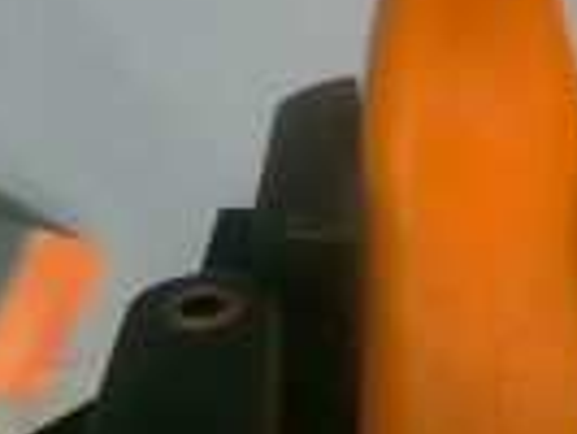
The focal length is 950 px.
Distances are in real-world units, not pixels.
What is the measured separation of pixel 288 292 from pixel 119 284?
0.17m

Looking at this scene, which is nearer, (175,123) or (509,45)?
(509,45)

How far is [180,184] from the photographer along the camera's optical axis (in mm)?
253

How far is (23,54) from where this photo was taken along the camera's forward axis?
0.29 meters

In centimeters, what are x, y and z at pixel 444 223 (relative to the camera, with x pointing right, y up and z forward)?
(1.4, -0.1, 8.2)

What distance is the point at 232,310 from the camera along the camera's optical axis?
7.3cm

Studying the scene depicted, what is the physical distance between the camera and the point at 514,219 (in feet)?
0.27

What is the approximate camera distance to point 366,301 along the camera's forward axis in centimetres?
8.1

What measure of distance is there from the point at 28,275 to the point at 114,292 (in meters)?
0.03

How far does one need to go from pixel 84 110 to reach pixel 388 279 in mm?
205

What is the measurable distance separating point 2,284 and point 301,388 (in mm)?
184

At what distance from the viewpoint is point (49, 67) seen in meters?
0.28

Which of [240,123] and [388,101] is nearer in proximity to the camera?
[388,101]

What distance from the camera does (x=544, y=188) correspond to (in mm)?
84

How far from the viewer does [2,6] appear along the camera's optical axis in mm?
301

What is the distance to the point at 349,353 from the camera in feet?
0.26

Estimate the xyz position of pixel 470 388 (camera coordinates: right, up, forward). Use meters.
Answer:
(0.014, -0.013, 0.074)

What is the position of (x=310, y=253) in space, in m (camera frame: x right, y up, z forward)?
(0.002, -0.003, 0.077)

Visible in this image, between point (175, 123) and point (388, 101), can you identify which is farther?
point (175, 123)

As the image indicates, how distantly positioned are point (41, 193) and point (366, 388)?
197mm

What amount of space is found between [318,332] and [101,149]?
194 mm
